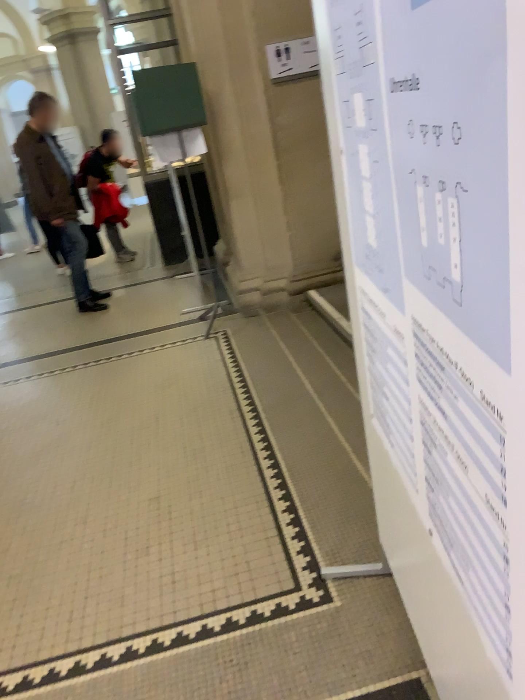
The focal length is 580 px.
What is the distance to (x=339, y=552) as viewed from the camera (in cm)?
200

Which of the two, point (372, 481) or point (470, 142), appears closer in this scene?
point (470, 142)

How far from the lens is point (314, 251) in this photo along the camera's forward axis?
172 inches

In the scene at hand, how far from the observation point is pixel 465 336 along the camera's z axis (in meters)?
0.67

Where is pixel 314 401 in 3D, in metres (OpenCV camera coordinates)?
(0.27, 0.28, 3.06)

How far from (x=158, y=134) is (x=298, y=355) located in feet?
5.95

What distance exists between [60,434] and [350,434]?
162 cm

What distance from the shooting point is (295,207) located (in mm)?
4242

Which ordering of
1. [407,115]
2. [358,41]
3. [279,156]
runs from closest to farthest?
[407,115] < [358,41] < [279,156]

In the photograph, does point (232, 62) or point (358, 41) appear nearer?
point (358, 41)

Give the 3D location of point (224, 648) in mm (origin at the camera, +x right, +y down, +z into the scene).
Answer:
(-117, 895, 1740)

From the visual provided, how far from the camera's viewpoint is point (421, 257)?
31.2 inches

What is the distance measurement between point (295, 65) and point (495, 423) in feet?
12.5

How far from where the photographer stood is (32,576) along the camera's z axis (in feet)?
7.18

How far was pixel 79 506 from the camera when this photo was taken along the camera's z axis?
256 centimetres

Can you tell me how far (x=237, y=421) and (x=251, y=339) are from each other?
44.7 inches

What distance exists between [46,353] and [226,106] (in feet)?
7.51

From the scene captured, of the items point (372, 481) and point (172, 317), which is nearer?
point (372, 481)

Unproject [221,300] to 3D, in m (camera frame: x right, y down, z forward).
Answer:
(-0.36, -0.40, 4.95)

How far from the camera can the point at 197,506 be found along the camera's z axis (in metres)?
2.41

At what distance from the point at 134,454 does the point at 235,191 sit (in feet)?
7.68

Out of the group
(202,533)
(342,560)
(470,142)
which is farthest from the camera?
(202,533)

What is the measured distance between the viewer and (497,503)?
66cm
